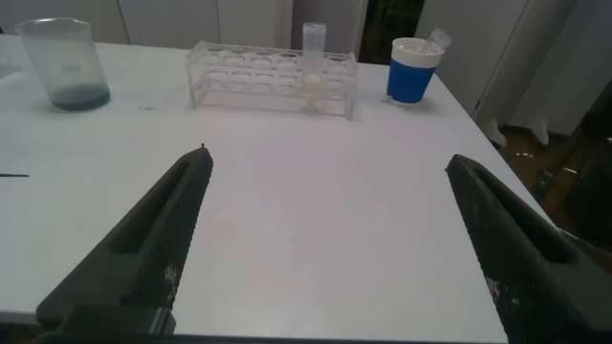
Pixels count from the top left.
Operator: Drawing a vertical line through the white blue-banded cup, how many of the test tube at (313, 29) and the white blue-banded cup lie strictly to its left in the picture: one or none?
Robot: One
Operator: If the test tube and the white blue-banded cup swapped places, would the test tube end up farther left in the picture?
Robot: No
